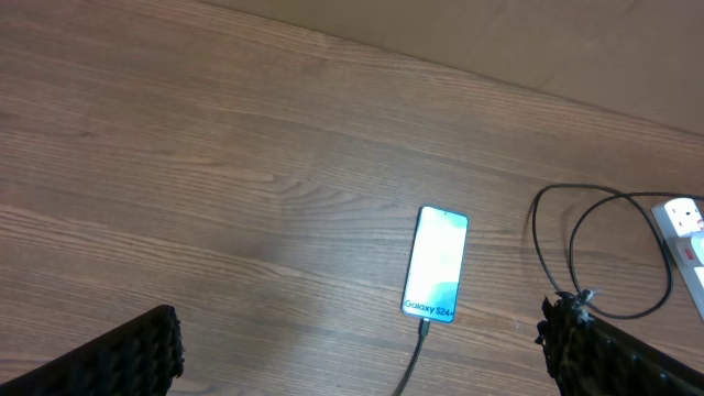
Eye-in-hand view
(1) Someone sees this photo reflected in a mirror. Which half, right or left, should they look at to find the white adapter at x=678, y=216?
Solution: left
(2) After a horizontal flip of the image, would the white adapter at x=678, y=216 sit on the left side of the phone at x=431, y=292?
Solution: yes
(3) Turn the image a quarter turn counterclockwise. Which of the white adapter at x=678, y=216 or the phone at x=431, y=292 would then be further right?
Solution: the phone
